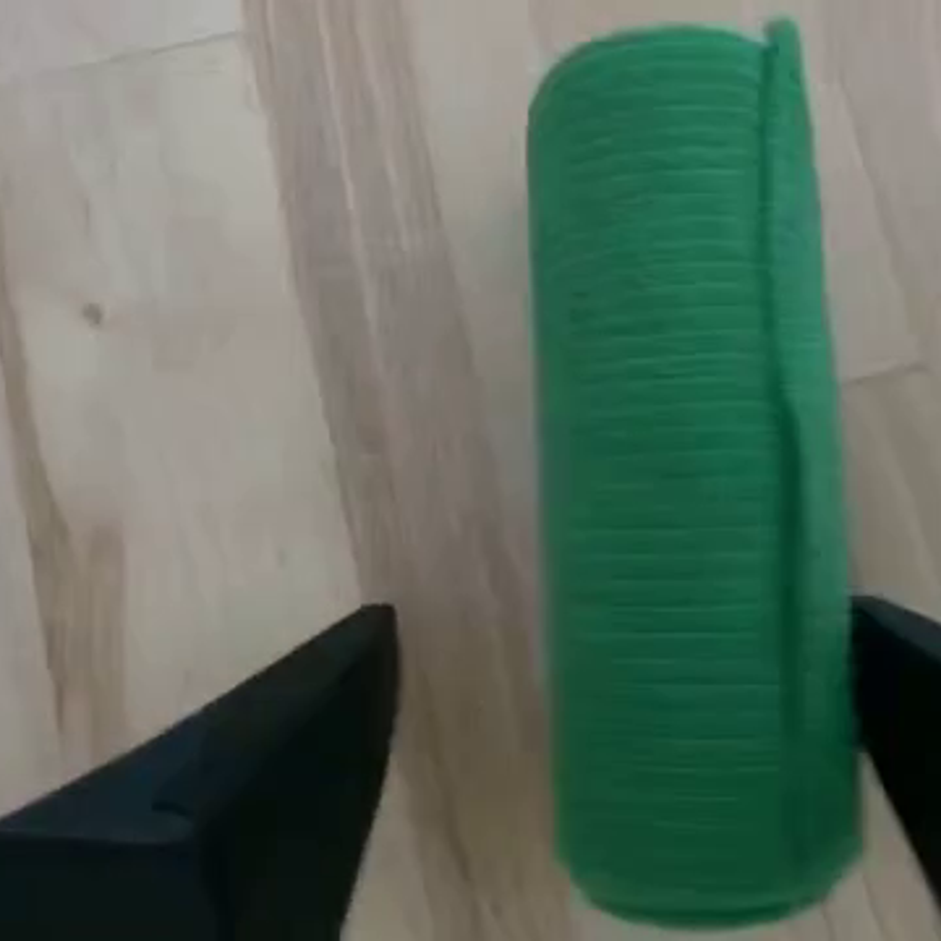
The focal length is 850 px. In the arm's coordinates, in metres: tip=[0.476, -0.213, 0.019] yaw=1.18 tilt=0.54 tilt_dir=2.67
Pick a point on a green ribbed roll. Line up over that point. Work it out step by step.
Green ribbed roll: pixel (699, 471)
Going straight down, the gripper lands at: (613, 628)
Gap right in the picture: about 0.007 m
Gap up in the picture: about 0.016 m
Picture right, in the arm's axes = (cos(yaw), sin(yaw)) = (cos(1.18), sin(1.18)) = (0.381, 0.925)
Picture up, in the arm's axes = (-sin(yaw), cos(yaw)) = (-0.925, 0.381)
Move = gap right * picture right + gap up * picture up = 0.007 * (0.381, 0.925) + 0.016 * (-0.925, 0.381) = (-0.012, 0.013) m
Goal = tip + move = (0.476, -0.213) + (-0.012, 0.013) = (0.464, -0.200) m
Distance to move = sqrt((-0.012)^2 + 0.013^2) = 0.018 m
Lined up already (within 0.02 m)? 0.018 < 0.02, so yes
